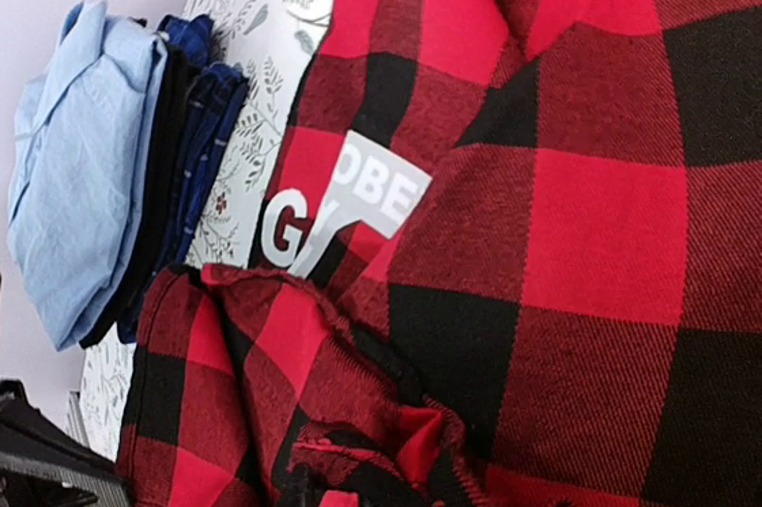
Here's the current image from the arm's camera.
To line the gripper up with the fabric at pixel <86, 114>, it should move 15.5 cm left and 5.0 cm up.
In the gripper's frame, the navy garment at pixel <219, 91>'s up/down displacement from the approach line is 5.5 cm up.
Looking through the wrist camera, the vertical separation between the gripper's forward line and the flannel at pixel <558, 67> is 8.4 cm up.
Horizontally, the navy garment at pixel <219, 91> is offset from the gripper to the left.
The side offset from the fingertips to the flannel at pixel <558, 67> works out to 5.8 cm right.
